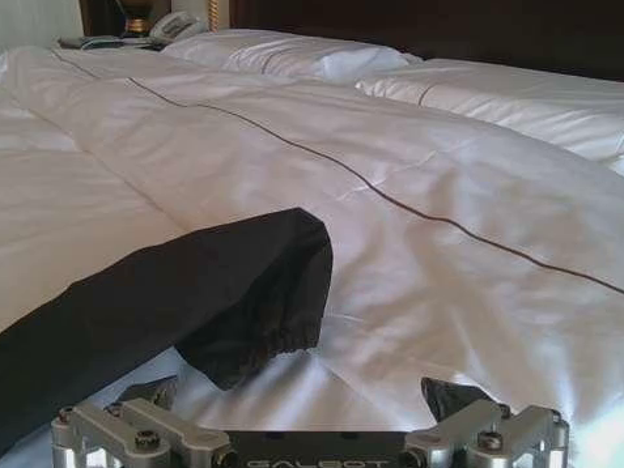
(1) Could you tell me how far apart pixel (x=161, y=32) and pixel (x=8, y=340) really are?
Solution: about 206.2 centimetres
(2) Quick sanity check: pixel (x=161, y=32) more than 270 centimetres out from the camera? Reply YES or NO.
Solution: NO
(3) Is pixel (x=450, y=169) set back farther from the camera than pixel (x=237, y=34)? Reply YES or NO.
Solution: NO
(4) So how far away from us is pixel (x=465, y=230) in this picture?
Solution: about 50.4 centimetres
(5) Check whether the distance from the camera to pixel (x=427, y=458) is below 5 centimetres. Reply YES or NO.
Solution: NO
(6) Which is the far one, pixel (x=8, y=340) or pixel (x=93, y=212)?
Solution: pixel (x=93, y=212)
(7) How much distance lies between pixel (x=465, y=230) and pixel (x=237, y=34), point to point?
Solution: about 150.8 centimetres
(8) How much is the distance from pixel (x=450, y=169) to pixel (x=427, y=458)?
Solution: about 53.3 centimetres
